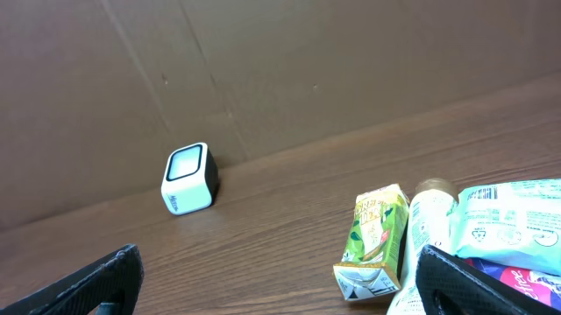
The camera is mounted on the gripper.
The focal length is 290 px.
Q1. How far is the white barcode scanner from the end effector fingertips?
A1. 449mm

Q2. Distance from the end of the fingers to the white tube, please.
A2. 213mm

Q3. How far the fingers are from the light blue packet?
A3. 205mm

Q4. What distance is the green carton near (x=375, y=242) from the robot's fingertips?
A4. 199mm

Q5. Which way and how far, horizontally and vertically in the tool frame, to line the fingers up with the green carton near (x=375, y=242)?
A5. right: 91mm, then down: 113mm

